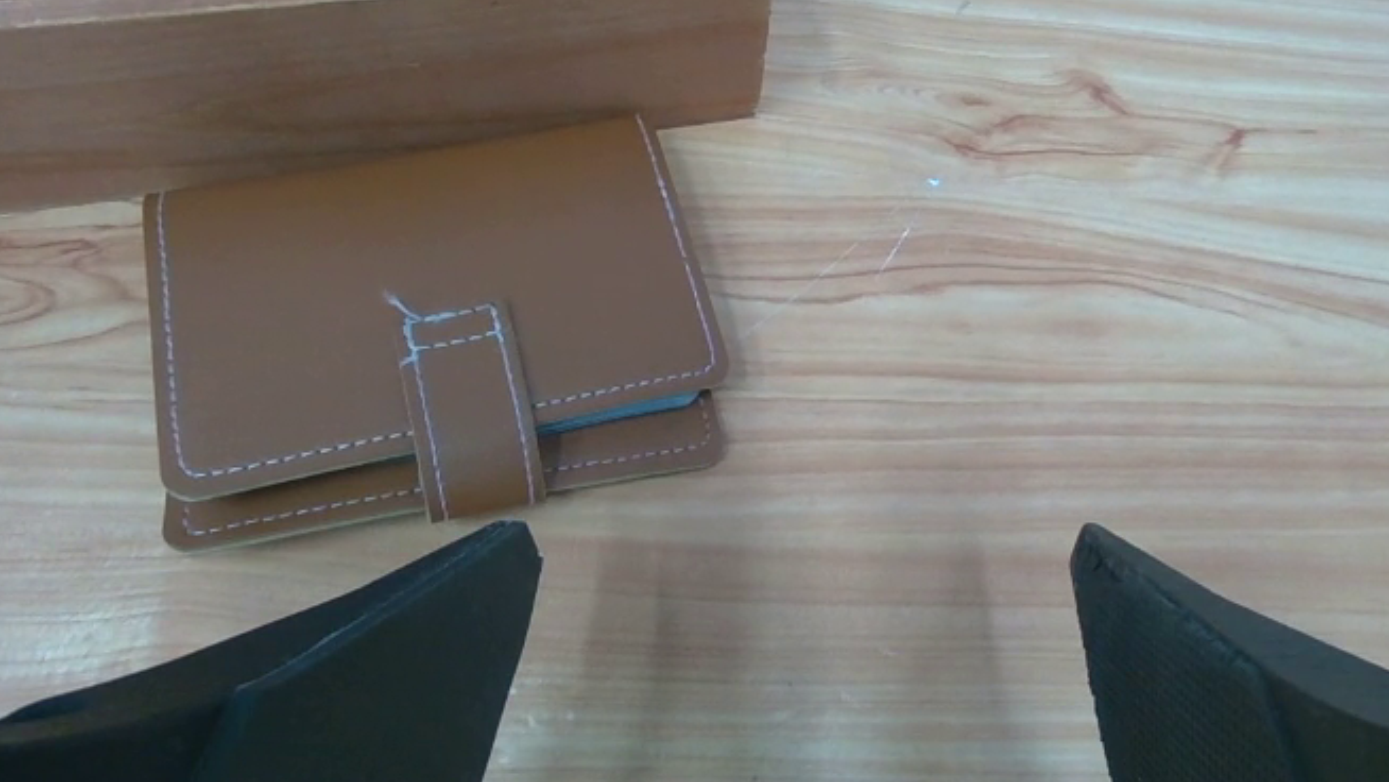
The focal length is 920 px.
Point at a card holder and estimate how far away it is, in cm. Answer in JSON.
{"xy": [440, 338], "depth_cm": 17.5}
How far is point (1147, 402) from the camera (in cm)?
21.4
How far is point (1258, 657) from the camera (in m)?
0.090
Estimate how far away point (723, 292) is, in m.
0.209
